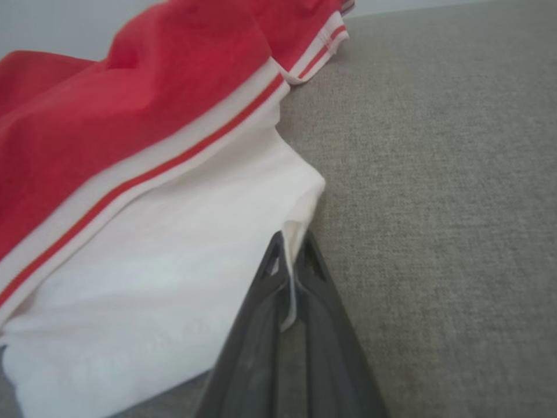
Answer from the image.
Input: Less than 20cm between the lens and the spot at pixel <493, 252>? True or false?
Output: true
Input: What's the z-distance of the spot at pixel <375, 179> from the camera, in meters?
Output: approx. 0.114m
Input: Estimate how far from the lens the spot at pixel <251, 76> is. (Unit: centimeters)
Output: approx. 12.7cm
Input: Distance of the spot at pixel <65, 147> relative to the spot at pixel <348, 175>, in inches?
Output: approx. 4.4in
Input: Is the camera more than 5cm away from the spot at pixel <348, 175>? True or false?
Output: true
